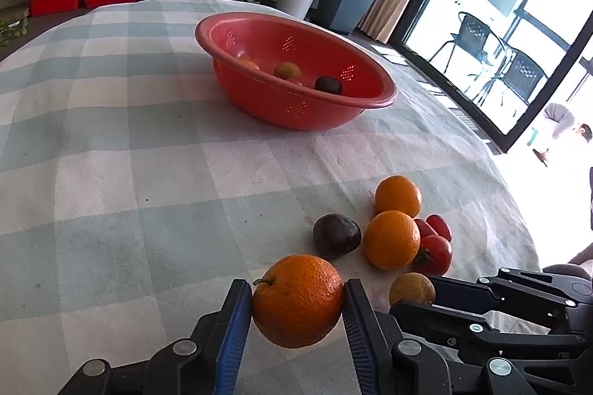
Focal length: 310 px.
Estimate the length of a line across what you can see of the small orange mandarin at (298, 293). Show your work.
Actual size ~ 3.7 cm
Edge pixels: (298, 254), (298, 348)
Size in the image = 348 - 254 = 94 px
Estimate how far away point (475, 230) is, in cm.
27.3
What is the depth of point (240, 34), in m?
0.292
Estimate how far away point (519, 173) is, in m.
1.796
